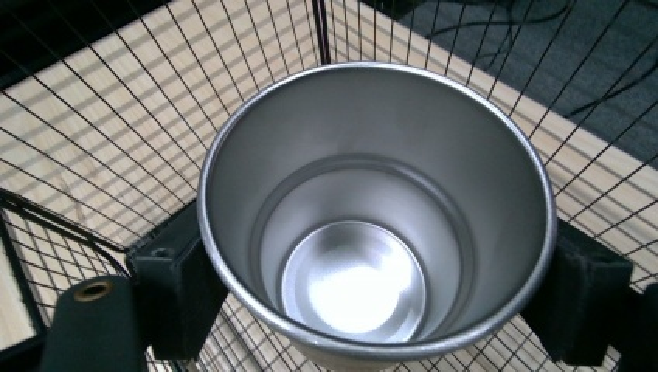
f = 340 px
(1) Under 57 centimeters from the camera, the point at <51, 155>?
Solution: yes
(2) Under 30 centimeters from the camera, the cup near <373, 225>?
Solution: yes
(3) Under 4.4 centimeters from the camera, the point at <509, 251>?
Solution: no
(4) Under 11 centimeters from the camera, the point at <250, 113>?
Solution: yes
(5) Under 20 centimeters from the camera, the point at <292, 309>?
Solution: yes
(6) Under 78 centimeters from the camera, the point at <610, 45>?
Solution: no
